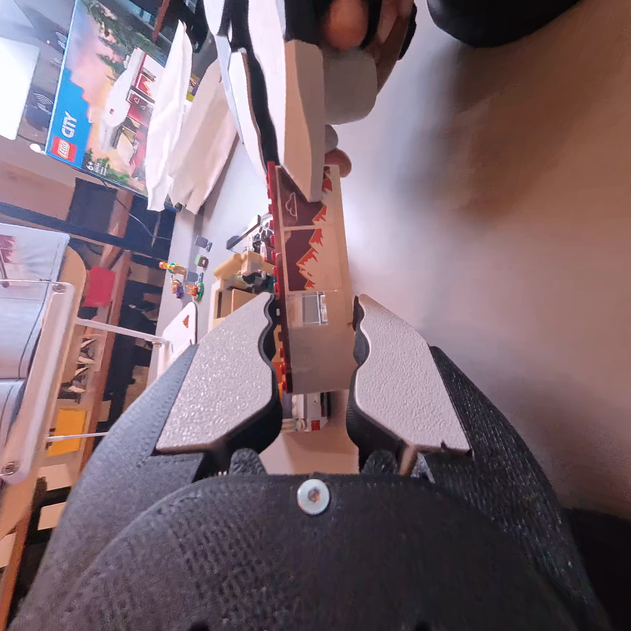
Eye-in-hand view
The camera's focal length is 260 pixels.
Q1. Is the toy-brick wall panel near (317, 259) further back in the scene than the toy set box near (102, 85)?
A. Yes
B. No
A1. B. No

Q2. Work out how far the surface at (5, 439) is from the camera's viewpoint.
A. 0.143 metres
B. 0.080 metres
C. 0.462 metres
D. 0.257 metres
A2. D. 0.257 metres

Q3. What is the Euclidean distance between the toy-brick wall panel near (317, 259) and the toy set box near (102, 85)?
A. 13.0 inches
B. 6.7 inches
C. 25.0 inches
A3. C. 25.0 inches

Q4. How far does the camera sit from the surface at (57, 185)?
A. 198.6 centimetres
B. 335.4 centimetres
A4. B. 335.4 centimetres

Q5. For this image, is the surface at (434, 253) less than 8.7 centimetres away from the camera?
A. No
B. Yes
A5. A. No

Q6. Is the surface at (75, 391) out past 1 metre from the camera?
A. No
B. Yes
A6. B. Yes

